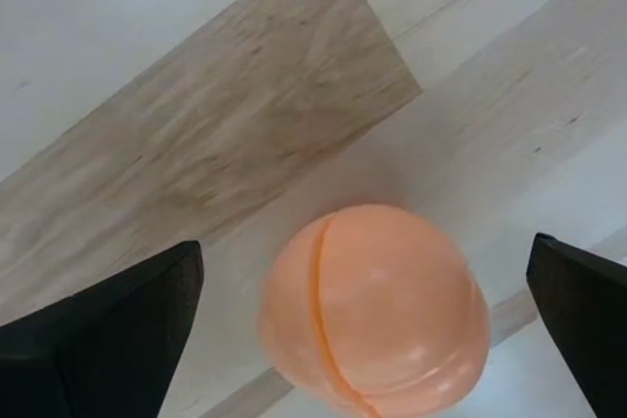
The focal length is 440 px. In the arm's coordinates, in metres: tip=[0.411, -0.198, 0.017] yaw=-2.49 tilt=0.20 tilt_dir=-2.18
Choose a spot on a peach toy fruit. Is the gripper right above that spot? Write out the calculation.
Peach toy fruit: at (374, 307)
Going straight down, the gripper lands at: (362, 258)
Offset right in the picture ≈ -0.003 m
Offset up in the picture ≈ -0.001 m
Picture right, in the arm's axes = (cos(yaw), sin(yaw)) = (cos(-2.49), sin(-2.49)) = (-0.795, -0.606)
Picture up, in the arm's axes = (-sin(yaw), cos(yaw)) = (0.606, -0.795)
Move = offset right · picture right + offset up · picture up = -0.003 · (-0.795, -0.606) + (-0.001) · (0.606, -0.795) = (0.002, 0.003) m
Target = tip + move = (0.411, -0.198) + (0.002, 0.003) = (0.413, -0.195) m
Distance to move = √(0.002² + 0.003²) = 0.004 m
Lined up (within 0.02 m)? 0.004 < 0.02, so yes
